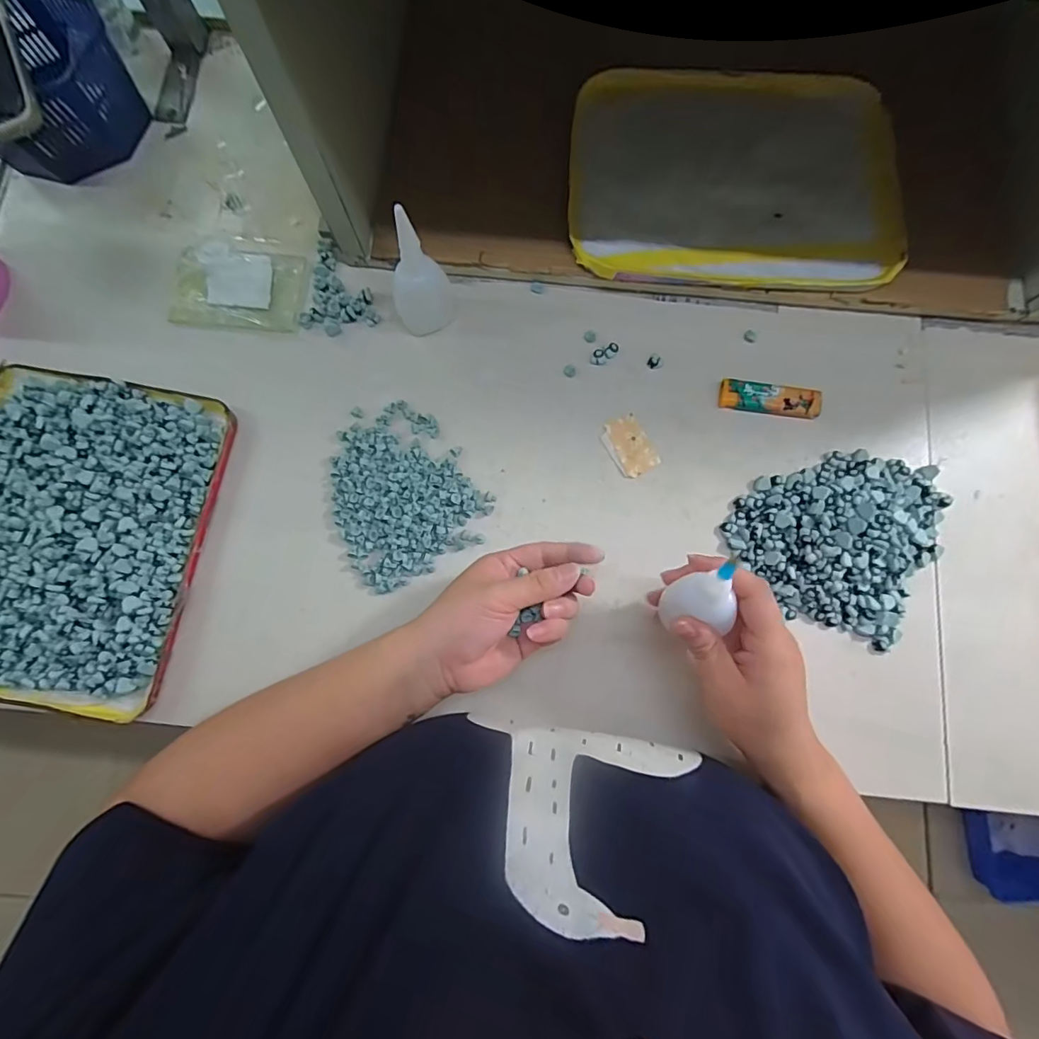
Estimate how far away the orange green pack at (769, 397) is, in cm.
39.8
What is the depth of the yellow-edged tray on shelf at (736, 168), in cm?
41.5
